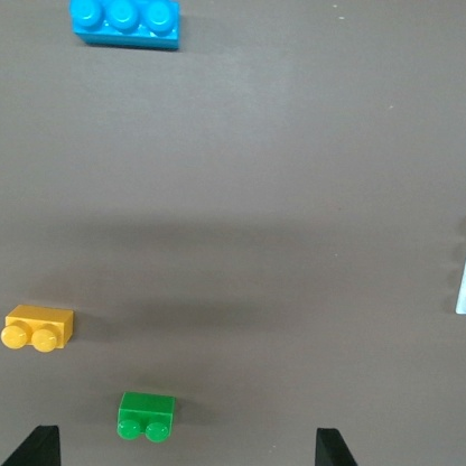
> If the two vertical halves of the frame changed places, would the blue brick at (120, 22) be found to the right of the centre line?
Yes
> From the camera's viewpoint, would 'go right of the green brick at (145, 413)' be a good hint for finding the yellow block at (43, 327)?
No
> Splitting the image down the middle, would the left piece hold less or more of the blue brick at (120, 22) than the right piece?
More
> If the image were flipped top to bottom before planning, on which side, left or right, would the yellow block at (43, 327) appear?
Left
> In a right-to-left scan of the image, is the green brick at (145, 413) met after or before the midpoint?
After
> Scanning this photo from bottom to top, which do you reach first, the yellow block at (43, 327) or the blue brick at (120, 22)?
The yellow block
